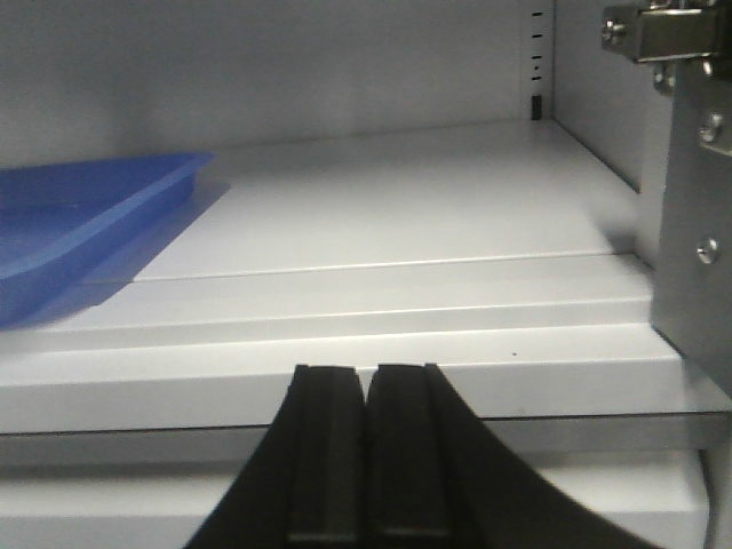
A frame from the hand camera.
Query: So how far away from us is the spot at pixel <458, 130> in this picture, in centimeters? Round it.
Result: About 57 centimeters.
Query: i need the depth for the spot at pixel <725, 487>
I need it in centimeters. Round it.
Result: It's 21 centimeters away.
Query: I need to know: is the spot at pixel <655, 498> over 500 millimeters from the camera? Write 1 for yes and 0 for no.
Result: 0
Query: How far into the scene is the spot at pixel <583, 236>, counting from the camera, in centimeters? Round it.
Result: 28 centimeters, roughly.
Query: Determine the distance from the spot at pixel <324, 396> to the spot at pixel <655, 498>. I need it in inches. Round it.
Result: Looks like 7 inches.
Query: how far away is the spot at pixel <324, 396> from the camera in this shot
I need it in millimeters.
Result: I'd say 99 millimeters.
